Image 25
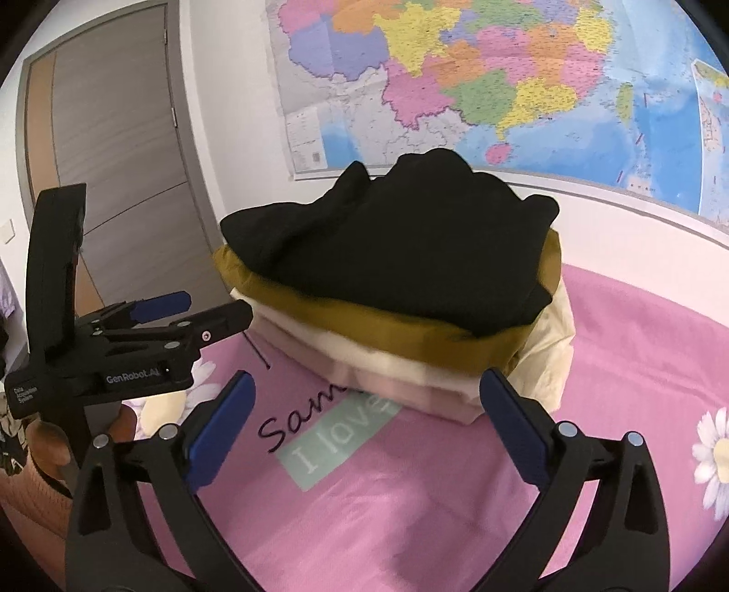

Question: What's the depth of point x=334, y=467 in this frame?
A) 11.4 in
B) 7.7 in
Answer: B

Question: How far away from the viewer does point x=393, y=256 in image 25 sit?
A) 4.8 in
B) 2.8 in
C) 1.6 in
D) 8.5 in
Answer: D

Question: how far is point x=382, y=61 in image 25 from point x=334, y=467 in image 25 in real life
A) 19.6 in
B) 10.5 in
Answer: A

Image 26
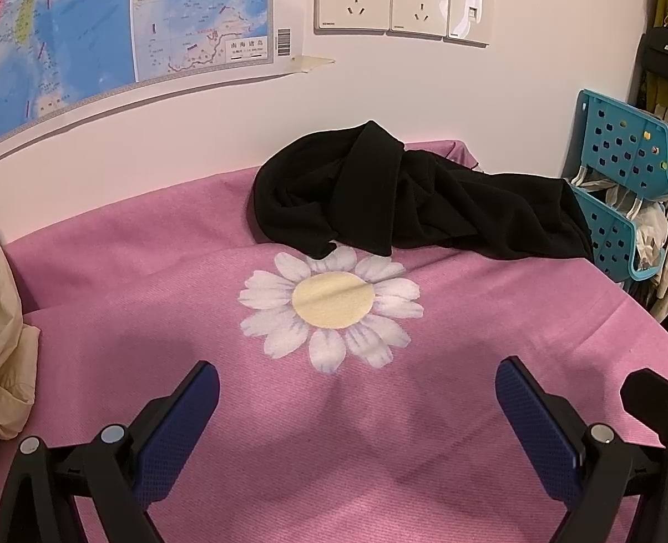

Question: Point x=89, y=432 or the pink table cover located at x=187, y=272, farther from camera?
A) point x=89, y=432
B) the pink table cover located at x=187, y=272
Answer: B

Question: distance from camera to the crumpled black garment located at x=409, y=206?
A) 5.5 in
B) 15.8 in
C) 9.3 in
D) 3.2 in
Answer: B

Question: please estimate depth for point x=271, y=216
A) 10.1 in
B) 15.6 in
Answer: B

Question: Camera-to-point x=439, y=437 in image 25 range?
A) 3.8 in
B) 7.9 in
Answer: B

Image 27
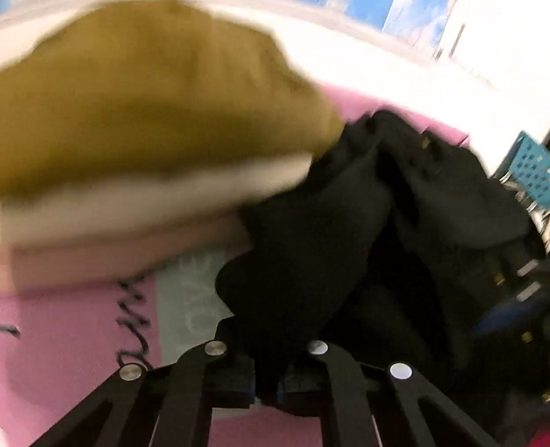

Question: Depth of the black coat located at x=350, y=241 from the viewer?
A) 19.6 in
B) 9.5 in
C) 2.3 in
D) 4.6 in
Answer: D

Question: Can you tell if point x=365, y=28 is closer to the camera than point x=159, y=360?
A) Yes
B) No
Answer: B

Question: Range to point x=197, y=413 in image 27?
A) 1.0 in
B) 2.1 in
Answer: B

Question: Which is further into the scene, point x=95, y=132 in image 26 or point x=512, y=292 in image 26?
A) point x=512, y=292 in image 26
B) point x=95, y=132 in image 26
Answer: A

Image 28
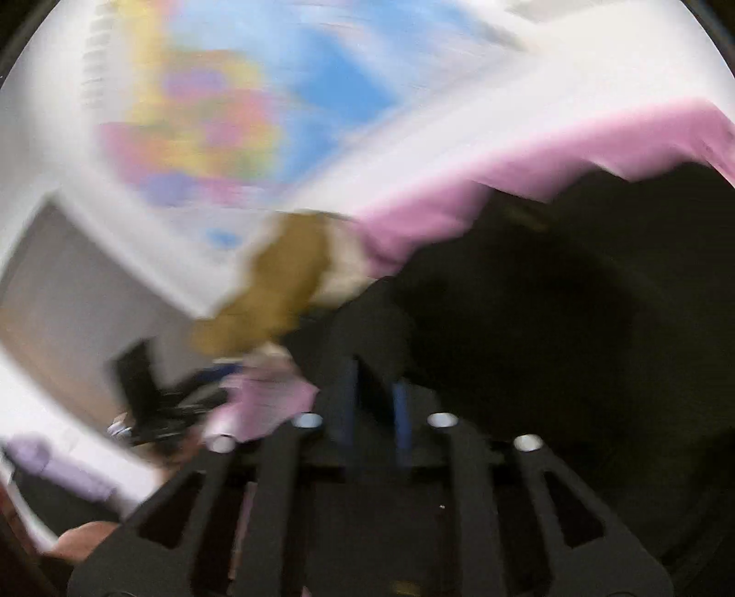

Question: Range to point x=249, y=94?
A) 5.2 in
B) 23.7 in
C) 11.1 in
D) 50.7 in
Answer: C

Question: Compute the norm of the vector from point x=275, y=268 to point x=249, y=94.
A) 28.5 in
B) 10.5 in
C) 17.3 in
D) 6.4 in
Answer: B

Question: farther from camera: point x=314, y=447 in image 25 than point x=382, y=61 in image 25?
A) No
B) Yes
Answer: A

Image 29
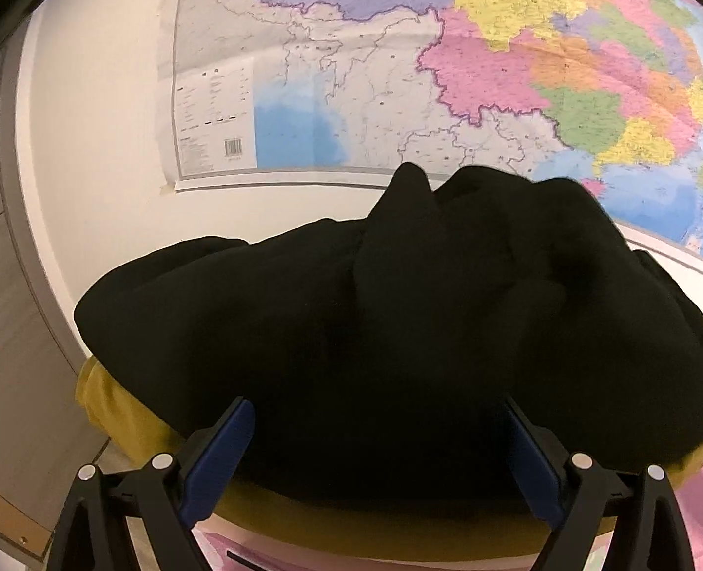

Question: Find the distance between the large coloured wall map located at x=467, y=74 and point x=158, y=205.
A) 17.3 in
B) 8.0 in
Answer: A

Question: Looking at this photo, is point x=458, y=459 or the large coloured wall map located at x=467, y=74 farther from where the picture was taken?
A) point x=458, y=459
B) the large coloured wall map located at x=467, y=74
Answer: B

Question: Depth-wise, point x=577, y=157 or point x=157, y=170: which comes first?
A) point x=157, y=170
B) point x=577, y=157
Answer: B

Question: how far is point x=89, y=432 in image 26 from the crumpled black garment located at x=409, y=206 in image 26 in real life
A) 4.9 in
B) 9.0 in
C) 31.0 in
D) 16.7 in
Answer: D

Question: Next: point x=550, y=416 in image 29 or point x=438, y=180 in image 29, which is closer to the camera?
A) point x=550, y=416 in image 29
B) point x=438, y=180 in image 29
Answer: A

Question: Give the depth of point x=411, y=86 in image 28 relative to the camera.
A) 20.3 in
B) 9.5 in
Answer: B

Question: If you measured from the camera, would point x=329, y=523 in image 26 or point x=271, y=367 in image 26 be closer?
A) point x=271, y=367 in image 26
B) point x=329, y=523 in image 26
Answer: B

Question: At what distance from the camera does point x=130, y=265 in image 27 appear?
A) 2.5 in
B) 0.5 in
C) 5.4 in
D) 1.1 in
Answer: C

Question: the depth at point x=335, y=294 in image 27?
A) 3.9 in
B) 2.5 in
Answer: A

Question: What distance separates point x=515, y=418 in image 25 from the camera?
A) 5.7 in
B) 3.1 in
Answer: B

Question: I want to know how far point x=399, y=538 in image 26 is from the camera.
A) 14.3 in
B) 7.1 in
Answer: B

